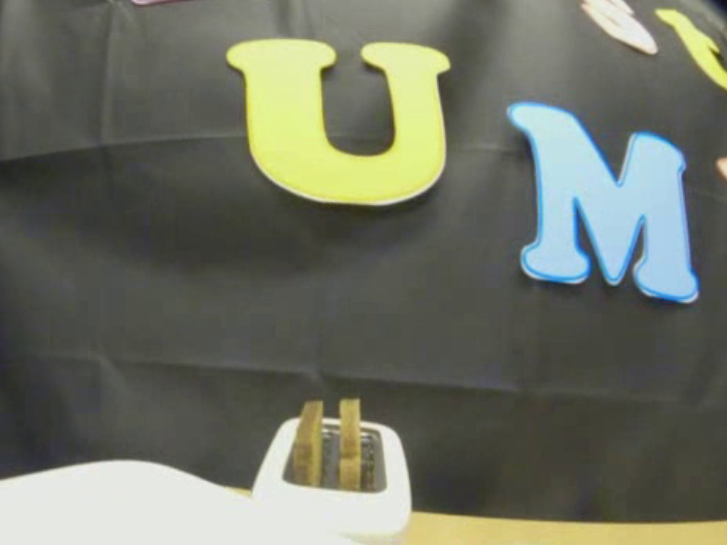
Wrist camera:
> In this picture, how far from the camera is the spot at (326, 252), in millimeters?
737 millimeters
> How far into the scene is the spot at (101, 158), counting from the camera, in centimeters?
75.8 centimeters
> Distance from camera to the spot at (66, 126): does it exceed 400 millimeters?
Yes
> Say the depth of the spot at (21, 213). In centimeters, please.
74.4 centimeters
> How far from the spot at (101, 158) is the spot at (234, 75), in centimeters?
28.3 centimeters
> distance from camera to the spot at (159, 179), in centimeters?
75.0 centimeters
